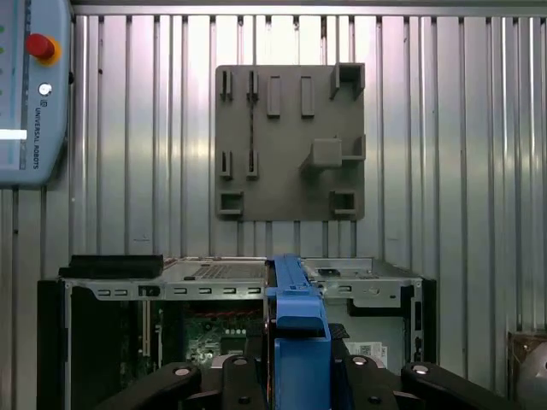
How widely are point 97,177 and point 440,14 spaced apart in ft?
1.794

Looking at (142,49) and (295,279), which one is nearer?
(295,279)

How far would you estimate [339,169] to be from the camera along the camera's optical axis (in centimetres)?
47.4

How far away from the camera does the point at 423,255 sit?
1.577 feet

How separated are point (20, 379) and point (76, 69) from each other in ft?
1.463

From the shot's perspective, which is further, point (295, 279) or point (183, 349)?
point (183, 349)

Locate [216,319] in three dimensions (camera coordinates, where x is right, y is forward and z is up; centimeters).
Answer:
(-7.4, 45.7, -15.0)

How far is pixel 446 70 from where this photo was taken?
0.487 metres

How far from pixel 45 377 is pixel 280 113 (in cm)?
39.5

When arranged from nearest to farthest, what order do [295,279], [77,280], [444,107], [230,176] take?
1. [295,279]
2. [77,280]
3. [230,176]
4. [444,107]

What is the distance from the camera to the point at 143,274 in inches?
12.59

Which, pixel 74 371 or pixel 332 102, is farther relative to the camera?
pixel 332 102

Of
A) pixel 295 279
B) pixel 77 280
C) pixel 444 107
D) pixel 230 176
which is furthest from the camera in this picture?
pixel 444 107

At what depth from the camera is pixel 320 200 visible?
1.555ft

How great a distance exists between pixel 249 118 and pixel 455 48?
1.040 feet

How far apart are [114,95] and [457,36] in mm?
503

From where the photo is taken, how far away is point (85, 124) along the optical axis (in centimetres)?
48.0

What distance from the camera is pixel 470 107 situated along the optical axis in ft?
1.594

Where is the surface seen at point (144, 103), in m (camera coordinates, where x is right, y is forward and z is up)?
(-0.180, 0.481, 0.150)

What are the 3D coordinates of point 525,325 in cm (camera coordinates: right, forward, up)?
(36.3, 48.0, -16.8)

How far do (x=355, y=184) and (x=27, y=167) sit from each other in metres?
0.439

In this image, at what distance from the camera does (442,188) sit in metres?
0.483

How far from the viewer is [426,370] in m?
0.108
